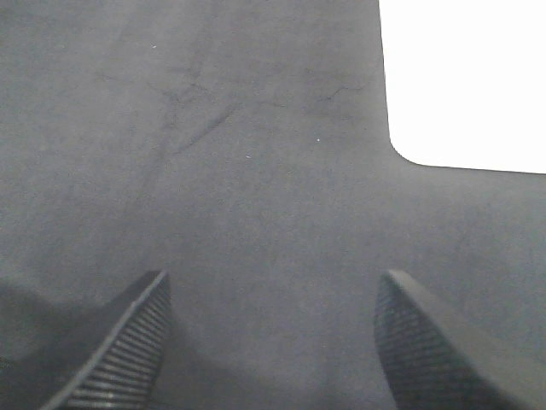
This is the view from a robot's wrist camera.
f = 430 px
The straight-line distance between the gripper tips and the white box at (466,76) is 436 millimeters.
